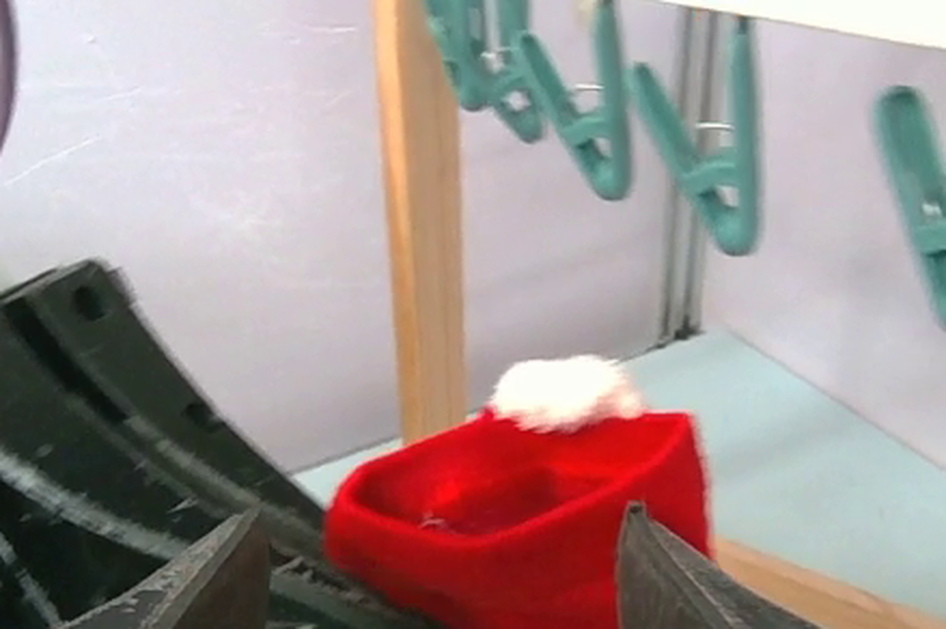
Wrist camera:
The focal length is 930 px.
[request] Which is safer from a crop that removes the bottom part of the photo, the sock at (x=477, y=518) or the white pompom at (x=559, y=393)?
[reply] the white pompom
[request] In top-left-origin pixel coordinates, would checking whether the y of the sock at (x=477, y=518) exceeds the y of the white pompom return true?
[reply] yes
